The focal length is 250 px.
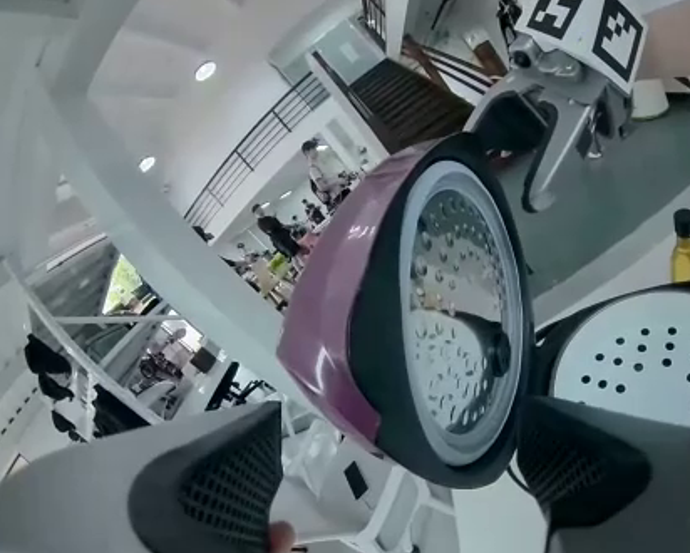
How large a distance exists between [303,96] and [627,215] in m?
6.09

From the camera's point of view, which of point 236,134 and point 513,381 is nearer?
point 513,381

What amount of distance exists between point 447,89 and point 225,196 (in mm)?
5419

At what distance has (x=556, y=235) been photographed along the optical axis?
120.8 cm

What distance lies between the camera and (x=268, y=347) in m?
1.17

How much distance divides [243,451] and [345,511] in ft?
3.55

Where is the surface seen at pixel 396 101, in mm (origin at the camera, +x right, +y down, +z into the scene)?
(766, -3013, 3762)

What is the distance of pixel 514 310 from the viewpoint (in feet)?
0.76

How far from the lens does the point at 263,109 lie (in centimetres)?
511.9

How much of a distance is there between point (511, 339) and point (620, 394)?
0.15 meters

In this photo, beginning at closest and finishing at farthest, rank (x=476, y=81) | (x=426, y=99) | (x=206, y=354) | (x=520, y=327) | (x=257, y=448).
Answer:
(x=257, y=448) → (x=520, y=327) → (x=206, y=354) → (x=476, y=81) → (x=426, y=99)

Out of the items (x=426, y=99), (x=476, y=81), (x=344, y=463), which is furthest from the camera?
(x=426, y=99)

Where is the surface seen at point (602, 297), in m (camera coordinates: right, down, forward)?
(0.528, 0.044, 0.359)

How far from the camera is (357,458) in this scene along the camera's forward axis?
95.8 cm

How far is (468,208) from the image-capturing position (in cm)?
18.3

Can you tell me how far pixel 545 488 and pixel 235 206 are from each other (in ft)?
22.71

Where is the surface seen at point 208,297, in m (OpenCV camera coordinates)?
(-0.588, 0.087, 1.055)

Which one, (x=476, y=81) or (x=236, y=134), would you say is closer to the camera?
(x=476, y=81)

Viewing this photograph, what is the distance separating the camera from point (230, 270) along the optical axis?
3.986ft

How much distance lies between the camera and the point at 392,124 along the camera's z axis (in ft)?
12.18

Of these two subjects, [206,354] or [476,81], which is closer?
[206,354]

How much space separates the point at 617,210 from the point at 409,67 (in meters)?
4.45

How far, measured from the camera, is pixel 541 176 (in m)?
0.14
